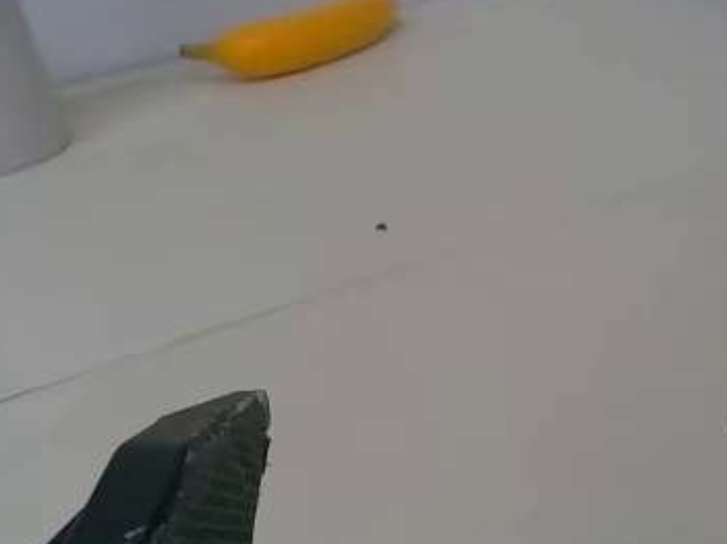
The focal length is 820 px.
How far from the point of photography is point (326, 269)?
0.362m

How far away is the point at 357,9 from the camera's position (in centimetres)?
63.5

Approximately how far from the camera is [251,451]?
100 mm

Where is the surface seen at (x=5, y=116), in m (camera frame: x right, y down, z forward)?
(-0.214, -0.093, 0.525)

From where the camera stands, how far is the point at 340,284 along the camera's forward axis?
0.349 m

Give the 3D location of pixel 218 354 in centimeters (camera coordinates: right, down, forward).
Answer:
(-5.5, 3.2, 31.9)

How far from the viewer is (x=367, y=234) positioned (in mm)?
385

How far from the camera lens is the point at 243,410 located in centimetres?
9.8

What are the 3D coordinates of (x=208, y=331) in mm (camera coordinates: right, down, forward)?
(-61, 24, 335)

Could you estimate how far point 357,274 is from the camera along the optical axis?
1.160 ft

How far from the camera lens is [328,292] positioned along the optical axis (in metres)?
0.345

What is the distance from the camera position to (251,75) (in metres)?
0.613
